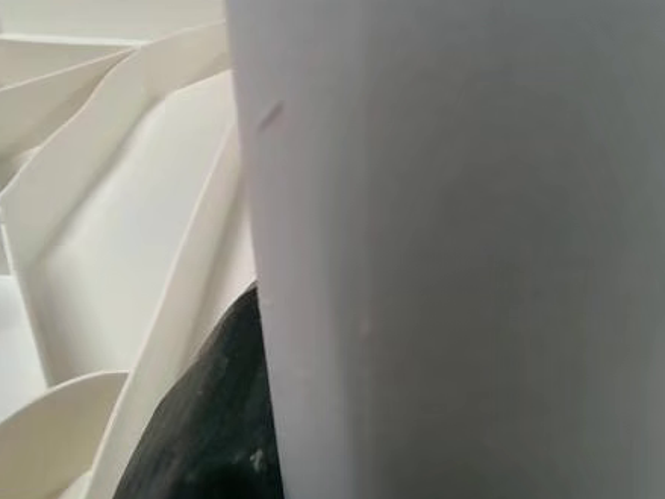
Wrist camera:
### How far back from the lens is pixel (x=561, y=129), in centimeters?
4.7

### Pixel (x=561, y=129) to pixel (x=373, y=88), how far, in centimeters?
1.5

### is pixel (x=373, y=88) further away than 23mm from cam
Yep

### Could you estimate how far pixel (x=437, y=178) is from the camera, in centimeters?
5.0

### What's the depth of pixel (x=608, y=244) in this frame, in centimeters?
5.1

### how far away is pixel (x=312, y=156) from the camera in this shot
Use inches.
2.1

